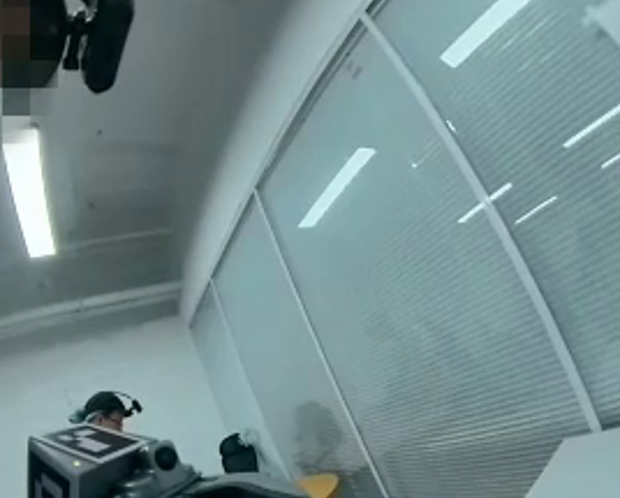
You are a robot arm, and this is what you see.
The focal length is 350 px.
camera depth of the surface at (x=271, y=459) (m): 2.4
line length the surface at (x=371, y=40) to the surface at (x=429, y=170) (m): 0.6
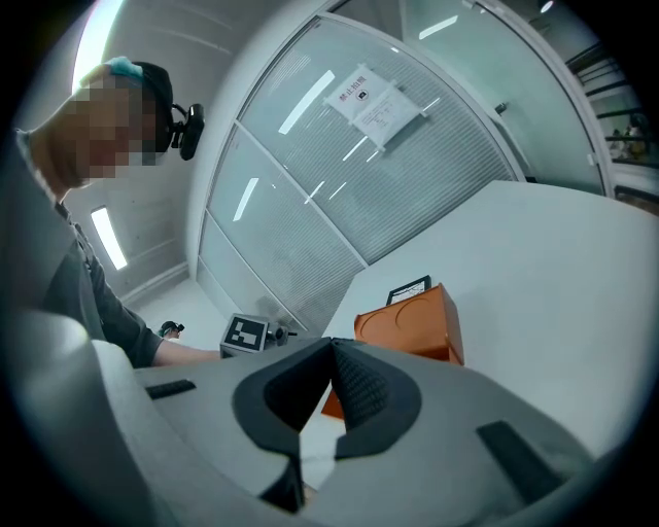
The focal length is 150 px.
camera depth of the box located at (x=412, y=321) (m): 0.3
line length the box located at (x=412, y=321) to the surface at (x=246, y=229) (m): 1.5
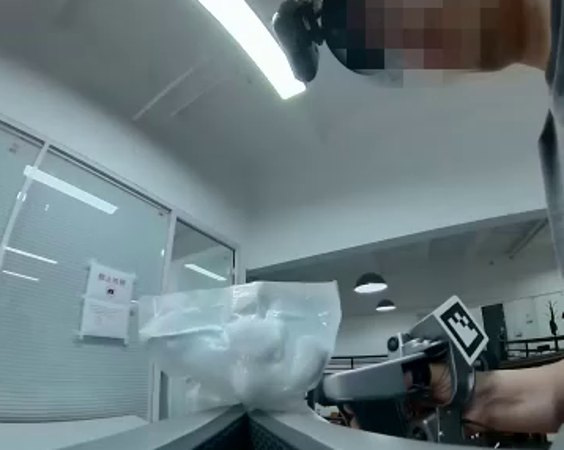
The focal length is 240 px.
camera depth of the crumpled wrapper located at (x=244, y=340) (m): 0.1
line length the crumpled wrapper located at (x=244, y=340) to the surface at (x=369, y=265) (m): 4.3
